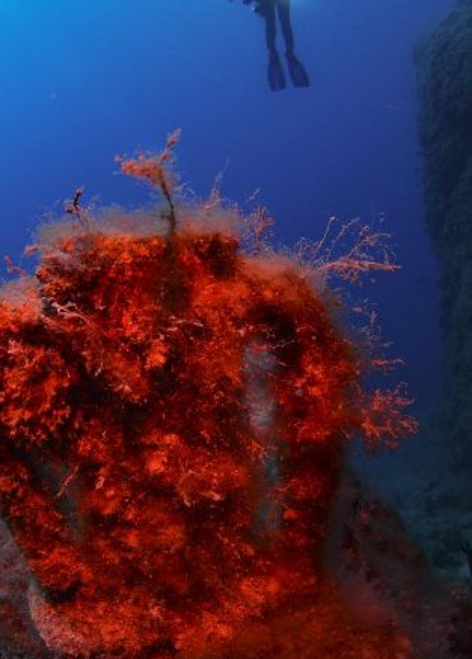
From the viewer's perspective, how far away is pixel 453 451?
12324mm

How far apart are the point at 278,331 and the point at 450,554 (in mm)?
7807

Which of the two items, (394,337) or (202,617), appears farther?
(394,337)

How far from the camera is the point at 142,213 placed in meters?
2.26

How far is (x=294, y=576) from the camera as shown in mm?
2633

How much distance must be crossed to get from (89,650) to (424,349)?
2055 inches

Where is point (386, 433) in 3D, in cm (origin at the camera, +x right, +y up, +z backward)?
(75, -52, -285)

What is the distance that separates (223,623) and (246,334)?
1.36 m

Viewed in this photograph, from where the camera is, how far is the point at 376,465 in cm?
2084

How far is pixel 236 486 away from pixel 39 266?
1.27 meters

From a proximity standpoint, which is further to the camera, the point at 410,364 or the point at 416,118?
the point at 410,364

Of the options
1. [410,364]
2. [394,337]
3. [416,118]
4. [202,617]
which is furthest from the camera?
[394,337]

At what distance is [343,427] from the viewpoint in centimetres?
250

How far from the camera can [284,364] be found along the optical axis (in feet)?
7.92

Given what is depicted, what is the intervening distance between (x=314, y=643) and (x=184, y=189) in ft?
7.13

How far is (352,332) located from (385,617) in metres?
1.40

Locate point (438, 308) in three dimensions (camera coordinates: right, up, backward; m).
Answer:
(5.74, 0.63, -16.08)

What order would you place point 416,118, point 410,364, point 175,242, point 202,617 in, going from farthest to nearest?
point 410,364 > point 416,118 > point 202,617 > point 175,242

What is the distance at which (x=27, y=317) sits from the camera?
2211mm

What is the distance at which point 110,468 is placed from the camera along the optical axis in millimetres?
2411

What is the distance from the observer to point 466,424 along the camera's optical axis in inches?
458

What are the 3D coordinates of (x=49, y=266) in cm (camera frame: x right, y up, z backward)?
(-76, 26, -219)
